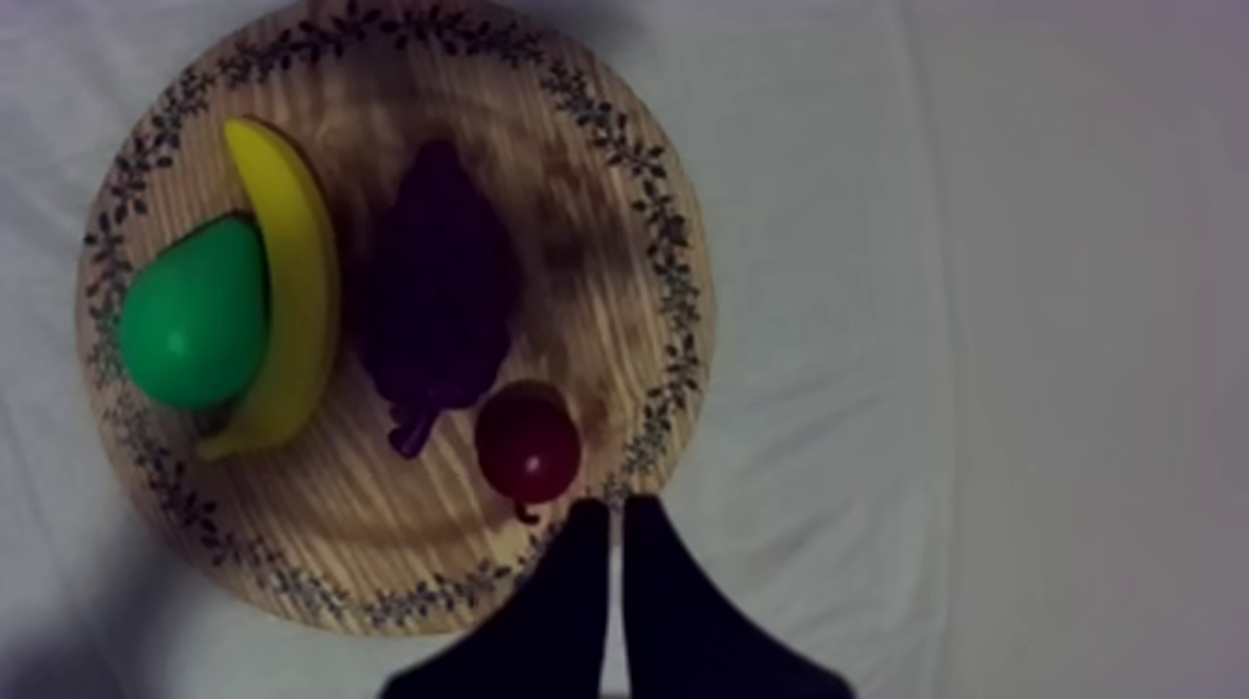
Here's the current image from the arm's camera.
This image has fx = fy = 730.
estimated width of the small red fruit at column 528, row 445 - 46 mm
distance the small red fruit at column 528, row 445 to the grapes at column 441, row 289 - 78 mm
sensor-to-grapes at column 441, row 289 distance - 281 mm
